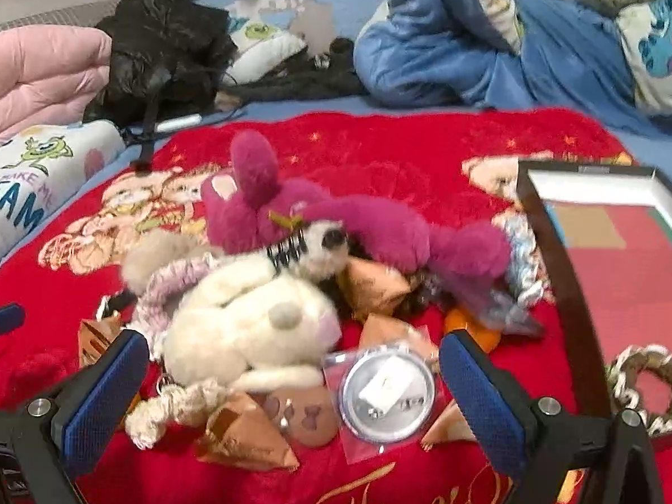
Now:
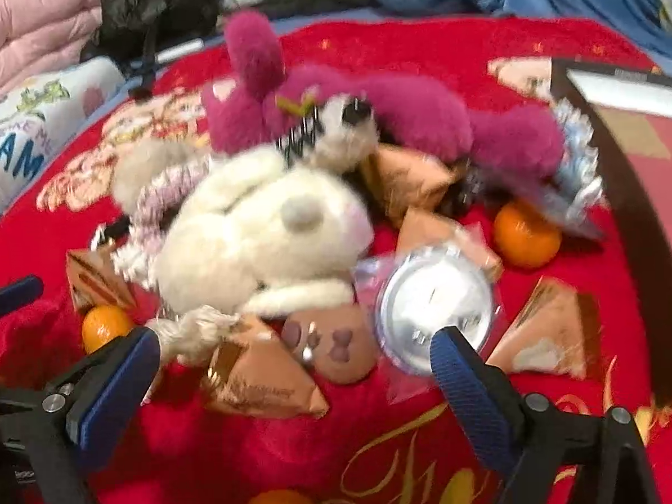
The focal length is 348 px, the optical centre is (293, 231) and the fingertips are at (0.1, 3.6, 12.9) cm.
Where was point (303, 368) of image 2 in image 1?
[280, 433]
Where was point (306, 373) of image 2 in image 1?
[282, 437]
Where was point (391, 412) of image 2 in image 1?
[349, 469]
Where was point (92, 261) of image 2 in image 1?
[102, 330]
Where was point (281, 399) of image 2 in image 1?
[262, 455]
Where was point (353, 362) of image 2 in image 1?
[320, 430]
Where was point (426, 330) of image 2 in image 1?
[379, 408]
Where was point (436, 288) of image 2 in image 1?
[387, 377]
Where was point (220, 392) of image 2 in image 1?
[215, 446]
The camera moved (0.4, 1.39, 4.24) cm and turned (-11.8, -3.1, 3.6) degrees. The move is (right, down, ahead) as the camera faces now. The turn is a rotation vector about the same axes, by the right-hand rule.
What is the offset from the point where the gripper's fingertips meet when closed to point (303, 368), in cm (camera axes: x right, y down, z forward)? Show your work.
Same point in image 1: (280, 433)
Lens distortion: too large to triangulate
Estimated depth ≈ 14.1 cm
Right of the camera ≈ 0.4 cm
Down from the camera ≈ 5.9 cm
Offset = (right, down, depth) − fingertips = (0.4, 5.9, 14.1) − (0.1, 3.6, 12.9) = (0.3, 2.3, 1.2) cm
Between the fingers? no
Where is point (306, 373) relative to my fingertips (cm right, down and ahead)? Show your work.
Same point in image 1: (282, 437)
Lens distortion: too large to triangulate
Estimated depth ≈ 13.2 cm
Right of the camera ≈ 0.5 cm
Down from the camera ≈ 5.7 cm
Offset = (right, down, depth) − fingertips = (0.5, 5.7, 13.2) − (0.1, 3.6, 12.9) = (0.4, 2.1, 0.3) cm
Between the fingers? no
